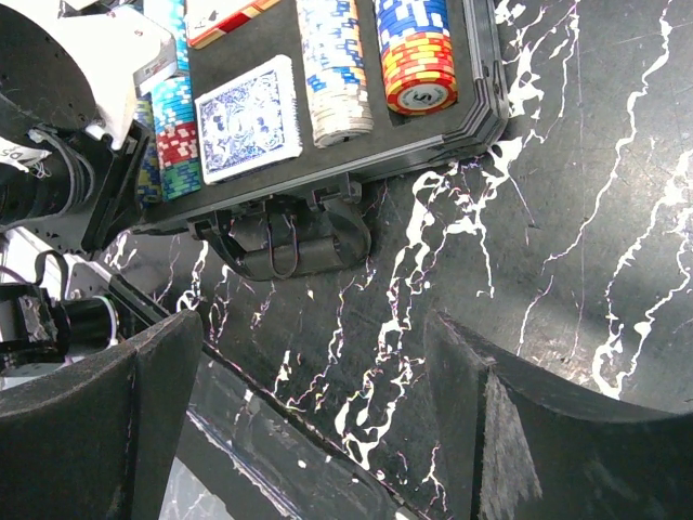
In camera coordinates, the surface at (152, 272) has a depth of 48 centimeters.
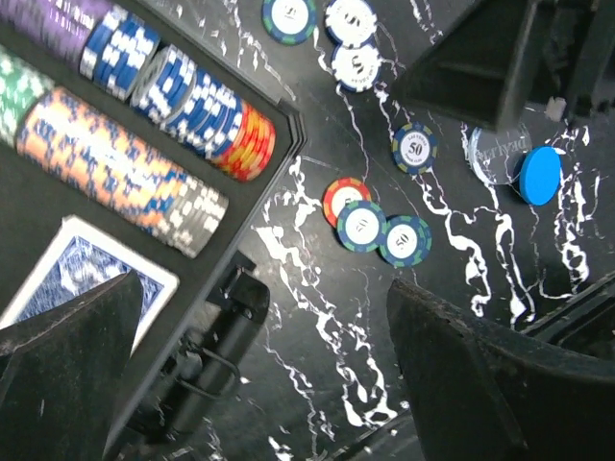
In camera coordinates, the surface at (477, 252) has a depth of 37 centimeters.
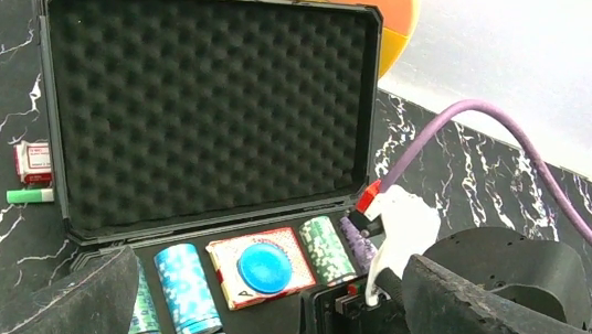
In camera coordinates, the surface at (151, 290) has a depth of 40 centimeters.
